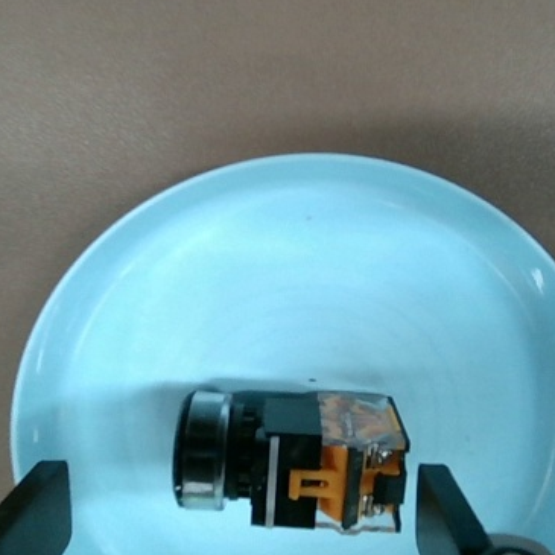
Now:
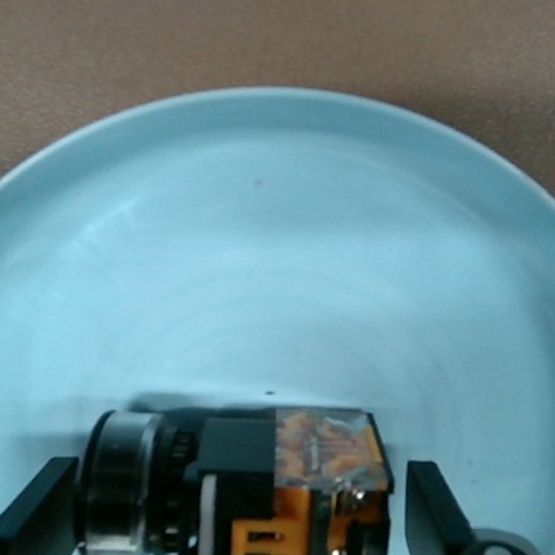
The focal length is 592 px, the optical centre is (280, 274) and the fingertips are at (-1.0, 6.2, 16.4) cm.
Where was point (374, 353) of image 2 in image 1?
[393, 350]
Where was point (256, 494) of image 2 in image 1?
[308, 450]
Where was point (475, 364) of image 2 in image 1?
[471, 360]
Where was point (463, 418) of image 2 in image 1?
[462, 402]
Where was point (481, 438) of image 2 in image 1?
[476, 418]
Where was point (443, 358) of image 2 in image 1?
[447, 355]
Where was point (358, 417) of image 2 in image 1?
[381, 399]
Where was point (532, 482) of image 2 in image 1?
[517, 456]
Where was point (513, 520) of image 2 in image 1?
[502, 485]
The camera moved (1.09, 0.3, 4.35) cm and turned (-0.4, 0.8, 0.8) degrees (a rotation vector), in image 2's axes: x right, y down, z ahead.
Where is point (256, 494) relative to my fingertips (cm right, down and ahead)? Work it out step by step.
Same point in image 1: (308, 450)
Lens distortion: small
Without the rotation = (308, 450) rotated by (0.4, -0.8, -0.8) degrees = (302, 445)
Parallax in y = 445 - 494 = -49 px
Pixels from centre = 445 - 274 = 171 px
Depth = (focal length * move down - pixels from centre * move ahead) / parallax = (592 * 0.3 - 171 * 4.35) / (-49) = (177.6 - 743.85) / (-49) = -566.25 / (-49) = 11.6 cm
Right of the camera = (x - centre x) * depth / focal length = (256 - 280) * 11.6 / 592 = -0.5 cm
Down from the camera = (y - centre y) * depth / focal length = (494 - 274) * 11.6 / 592 = 4.3 cm
From the fingertips = (right, down, depth) - fingertips = (-0.5, 4.3, 11.6) - (-1.0, 6.2, 16.4) = (0.5, -1.9, -4.8) cm
Between the fingers? no
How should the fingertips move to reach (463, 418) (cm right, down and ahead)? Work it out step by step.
Same point in image 1: (462, 402)
Lens distortion: small
Without the rotation = (462, 402) rotated by (0.4, -0.8, -0.8) degrees = (454, 395)
Parallax in y = 395 - 418 = -23 px
Pixels from centre = 395 - 274 = 121 px
Depth = (focal length * move down - pixels from centre * move ahead) / parallax = (592 * 0.3 - 121 * 4.35) / (-23) = (177.6 - 526.35) / (-23) = -348.75 / (-23) = 15.2 cm
Right of the camera = (x - centre x) * depth / focal length = (463 - 280) * 15.2 / 592 = 4.7 cm
Down from the camera = (y - centre y) * depth / focal length = (418 - 274) * 15.2 / 592 = 3.7 cm
From the fingertips = (right, down, depth) - fingertips = (4.7, 3.7, 15.2) - (-1.0, 6.2, 16.4) = (5.7, -2.5, -1.2) cm
Between the fingers? no
